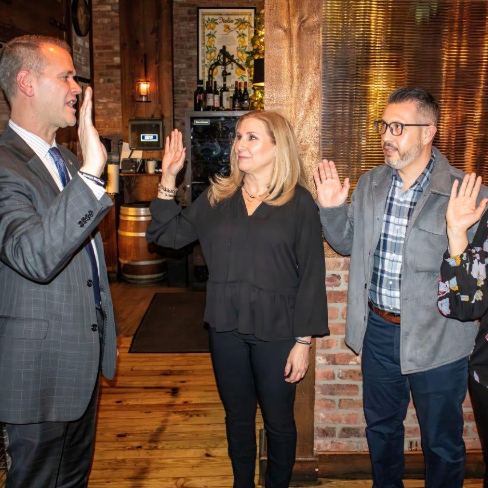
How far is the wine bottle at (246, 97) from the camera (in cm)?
685.5
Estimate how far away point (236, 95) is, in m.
6.910
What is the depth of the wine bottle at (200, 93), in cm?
688.3
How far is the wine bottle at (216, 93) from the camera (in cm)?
685.5
